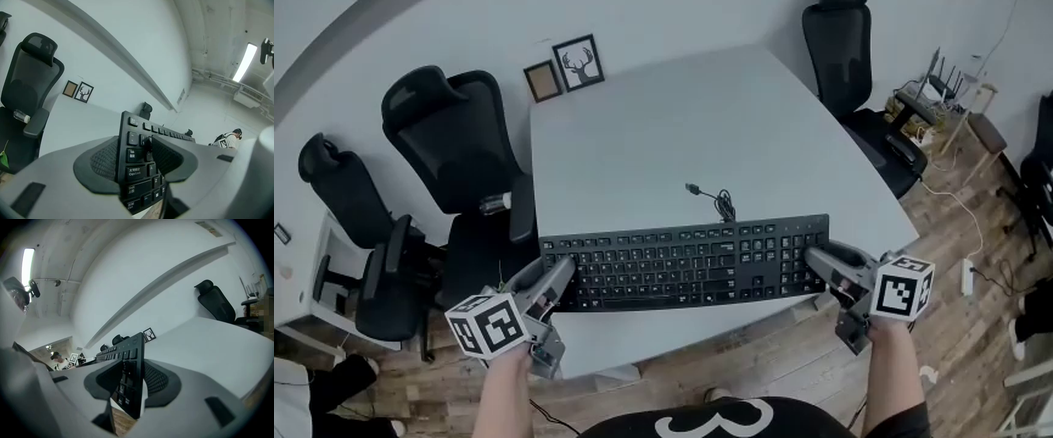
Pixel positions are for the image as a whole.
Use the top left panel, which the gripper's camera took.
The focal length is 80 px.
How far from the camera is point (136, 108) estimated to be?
133.7cm

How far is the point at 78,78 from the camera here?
597 millimetres

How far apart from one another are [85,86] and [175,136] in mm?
842

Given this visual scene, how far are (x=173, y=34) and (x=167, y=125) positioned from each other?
2561 millimetres

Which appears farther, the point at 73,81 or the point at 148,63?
the point at 148,63

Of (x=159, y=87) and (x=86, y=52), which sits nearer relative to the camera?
(x=86, y=52)

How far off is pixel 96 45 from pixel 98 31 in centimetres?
13.3

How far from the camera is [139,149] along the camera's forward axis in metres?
0.104

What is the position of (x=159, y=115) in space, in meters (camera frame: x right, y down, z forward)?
(0.579, 0.177, 2.033)

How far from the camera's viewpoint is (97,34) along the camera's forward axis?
1.561 feet

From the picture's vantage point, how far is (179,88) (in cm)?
185.3

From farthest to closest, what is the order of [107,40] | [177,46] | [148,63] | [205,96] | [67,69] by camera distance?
1. [205,96]
2. [177,46]
3. [148,63]
4. [107,40]
5. [67,69]

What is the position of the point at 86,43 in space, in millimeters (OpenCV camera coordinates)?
(-449, -565, 472)

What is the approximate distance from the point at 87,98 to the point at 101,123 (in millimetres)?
364

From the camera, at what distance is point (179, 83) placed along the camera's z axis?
1756 mm

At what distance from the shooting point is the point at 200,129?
217.0 cm

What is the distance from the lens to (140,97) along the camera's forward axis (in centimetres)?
126.1

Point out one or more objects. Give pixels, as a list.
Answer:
- keyboard (140, 169)
